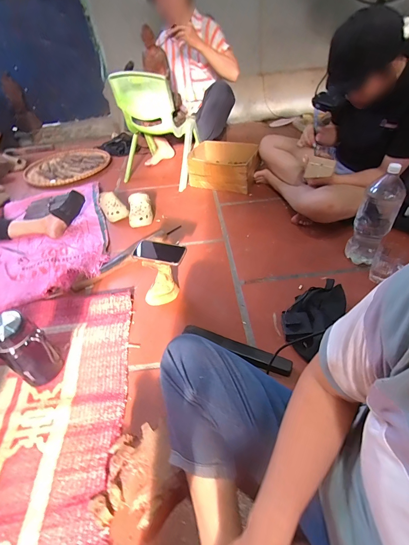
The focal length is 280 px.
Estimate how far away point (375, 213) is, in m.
0.832
